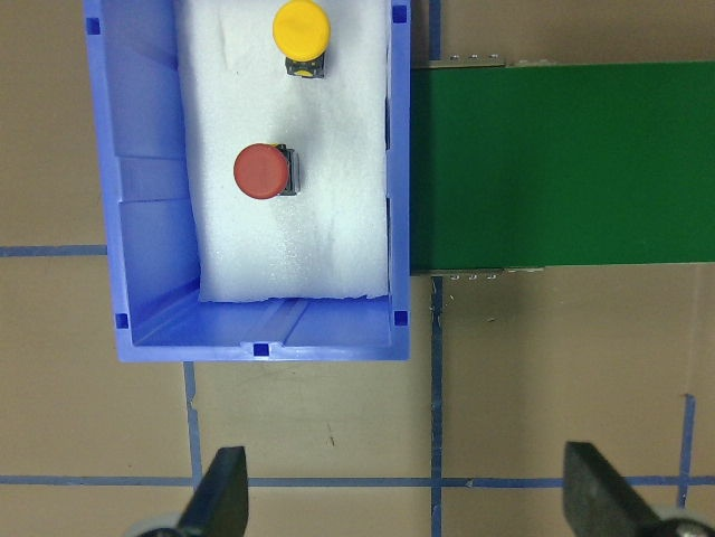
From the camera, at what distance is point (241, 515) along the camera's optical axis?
14.0 centimetres

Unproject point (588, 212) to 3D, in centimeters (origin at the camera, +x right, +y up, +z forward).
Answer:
(17.3, 4.5, 39.4)

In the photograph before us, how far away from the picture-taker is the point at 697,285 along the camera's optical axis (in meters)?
0.47

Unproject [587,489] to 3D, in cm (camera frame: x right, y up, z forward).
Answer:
(5.7, -5.5, 12.9)

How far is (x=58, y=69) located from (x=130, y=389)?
11.86 inches

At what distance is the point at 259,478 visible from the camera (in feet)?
1.70

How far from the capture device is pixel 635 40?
1.429 feet

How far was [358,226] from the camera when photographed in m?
0.44

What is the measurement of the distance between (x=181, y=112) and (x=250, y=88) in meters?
0.06

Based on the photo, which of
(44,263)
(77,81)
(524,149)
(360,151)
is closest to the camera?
(524,149)

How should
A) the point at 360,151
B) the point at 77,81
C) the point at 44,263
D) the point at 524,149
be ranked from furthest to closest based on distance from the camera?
the point at 44,263 > the point at 77,81 > the point at 360,151 > the point at 524,149

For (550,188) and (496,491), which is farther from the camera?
(496,491)

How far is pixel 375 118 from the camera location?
424mm

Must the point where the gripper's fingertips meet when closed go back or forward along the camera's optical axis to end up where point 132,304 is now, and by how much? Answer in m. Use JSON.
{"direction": "forward", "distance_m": 0.196}

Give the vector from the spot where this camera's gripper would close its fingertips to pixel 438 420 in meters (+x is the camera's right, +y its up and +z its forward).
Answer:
(0.063, -0.087, 0.340)

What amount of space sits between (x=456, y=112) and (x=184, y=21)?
0.763ft

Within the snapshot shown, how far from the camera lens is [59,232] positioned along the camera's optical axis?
1.584 ft

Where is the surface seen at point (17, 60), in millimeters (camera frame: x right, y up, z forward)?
(-304, 186, 456)

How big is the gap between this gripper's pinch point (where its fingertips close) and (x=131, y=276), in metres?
0.26

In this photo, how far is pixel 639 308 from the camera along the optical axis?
0.47 metres

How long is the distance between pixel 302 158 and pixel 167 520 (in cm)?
39.3

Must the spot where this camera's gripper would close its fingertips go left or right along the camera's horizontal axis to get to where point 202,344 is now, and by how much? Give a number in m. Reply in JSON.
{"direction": "left", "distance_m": 0.122}

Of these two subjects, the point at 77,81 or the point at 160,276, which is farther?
the point at 77,81

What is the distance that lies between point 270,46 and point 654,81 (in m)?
0.29

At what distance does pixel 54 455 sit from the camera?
0.52m

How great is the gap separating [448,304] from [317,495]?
9.17 inches
